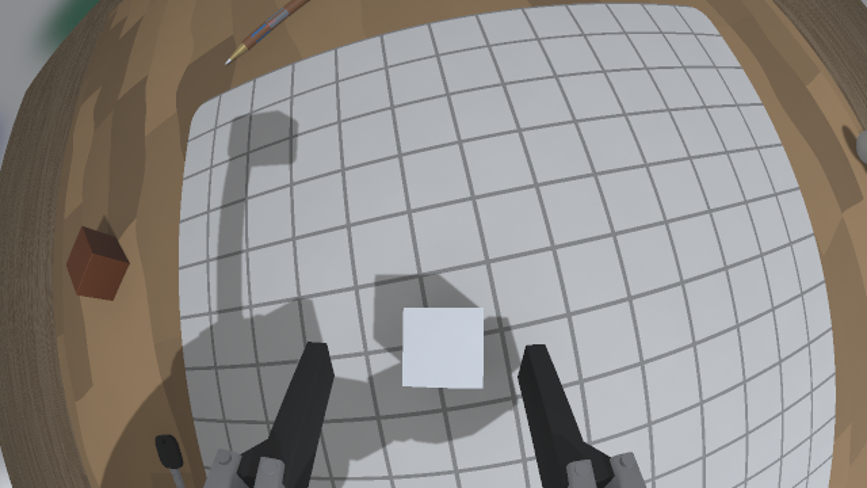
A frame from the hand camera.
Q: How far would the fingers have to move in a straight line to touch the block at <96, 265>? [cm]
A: approx 22.8 cm
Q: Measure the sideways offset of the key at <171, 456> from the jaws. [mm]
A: About 162 mm to the left.
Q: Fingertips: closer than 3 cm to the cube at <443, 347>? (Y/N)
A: Y.
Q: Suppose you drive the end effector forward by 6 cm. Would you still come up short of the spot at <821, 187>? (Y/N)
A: N.
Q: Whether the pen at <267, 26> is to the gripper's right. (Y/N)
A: N.
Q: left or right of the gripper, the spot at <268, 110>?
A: The spot at <268, 110>? left.
